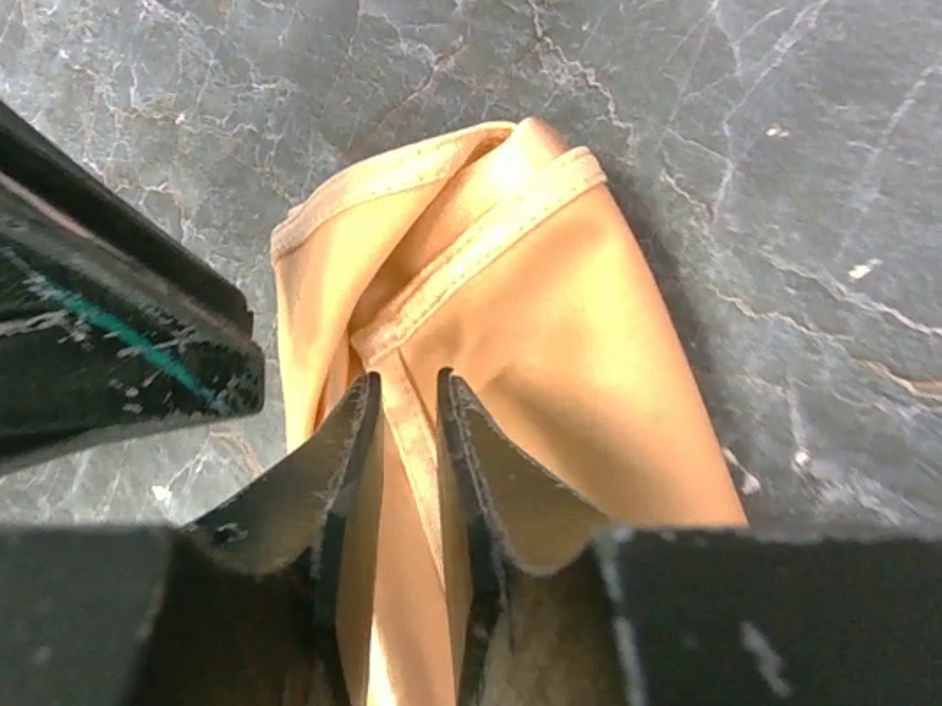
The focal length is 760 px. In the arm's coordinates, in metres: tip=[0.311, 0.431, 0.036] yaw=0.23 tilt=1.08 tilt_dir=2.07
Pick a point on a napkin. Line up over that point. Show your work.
Napkin: pixel (537, 305)
Spot straight below the gripper: (458, 393)
Offset right in the picture ≈ 0.023 m
Offset up in the picture ≈ 0.017 m
Picture right, in the arm's axes = (cos(yaw), sin(yaw)) = (cos(0.23), sin(0.23)) = (0.974, 0.228)
Picture up, in the arm's axes = (-sin(yaw), cos(yaw)) = (-0.228, 0.974)
Move = offset right · picture right + offset up · picture up = 0.023 · (0.974, 0.228) + 0.017 · (-0.228, 0.974) = (0.019, 0.022) m
Target = tip + move = (0.311, 0.431) + (0.019, 0.022) = (0.330, 0.453) m
Distance to move = √(0.019² + 0.022²) = 0.029 m
Lined up to begin with (within 0.02 m)? 0.029 ≥ 0.02, so no
